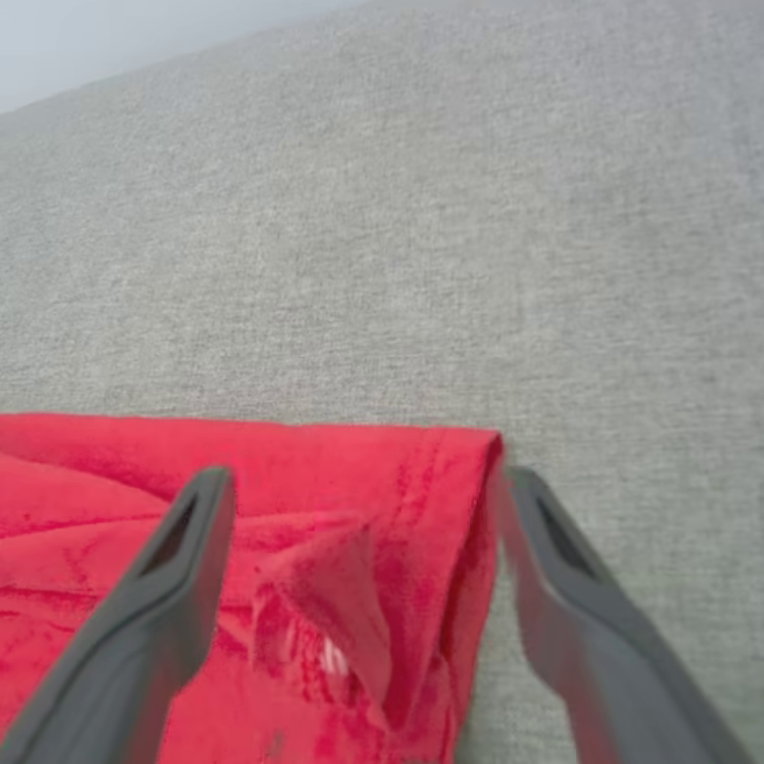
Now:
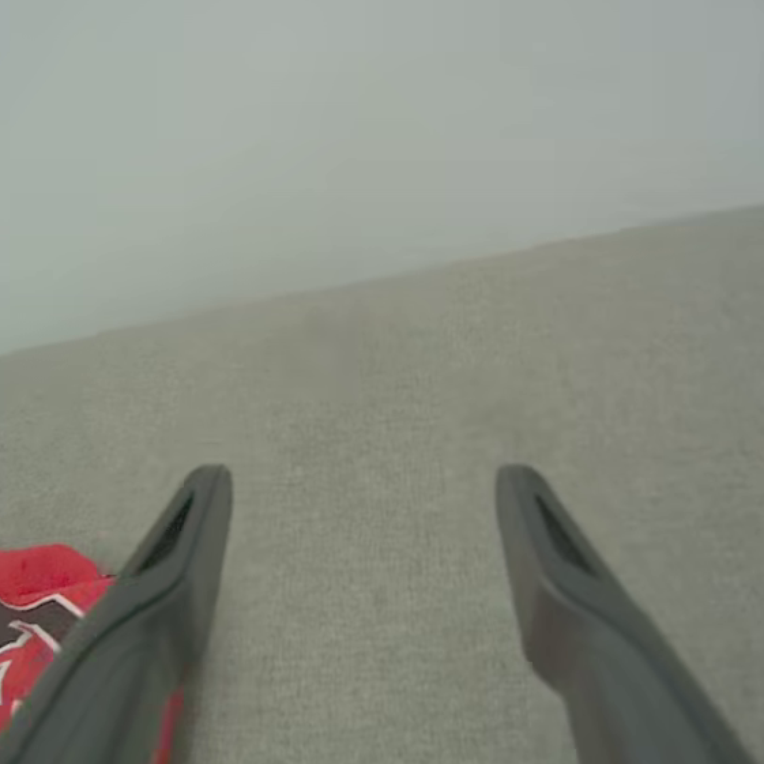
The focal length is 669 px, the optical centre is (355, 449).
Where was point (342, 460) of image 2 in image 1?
[367, 271]
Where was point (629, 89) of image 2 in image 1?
out of view
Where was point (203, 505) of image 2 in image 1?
on the gripper
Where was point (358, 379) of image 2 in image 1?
[403, 138]
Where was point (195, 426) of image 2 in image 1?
[174, 216]
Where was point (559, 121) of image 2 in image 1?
out of view
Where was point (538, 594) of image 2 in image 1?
on the gripper
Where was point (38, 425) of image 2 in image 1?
out of view
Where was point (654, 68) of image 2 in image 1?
out of view
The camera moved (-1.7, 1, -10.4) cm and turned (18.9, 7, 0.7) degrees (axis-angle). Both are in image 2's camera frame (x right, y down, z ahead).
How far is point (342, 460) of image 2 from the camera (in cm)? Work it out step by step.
Match in image 1: (367, 271)
Lens distortion: small
With the camera's turn undone = (367, 271) rotated by (-18.9, -7, -0.7) degrees = (284, 496)
Shift in x = 284 − 342 = -58 px
Pixels from centre = 284 − 355 = -71 px
Depth = (focal length × move right − pixels from centre × move ahead) / shift = (669 × (-1.7) − (-71) × (-10.4)) / (-58) = (-1137.3 − 738.4) / (-58) = -1875.7 / (-58) = 32.3 cm
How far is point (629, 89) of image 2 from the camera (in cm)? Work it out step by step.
Match in image 1: out of view, so can't triangulate
Depth by eye ≈ 55.9 cm
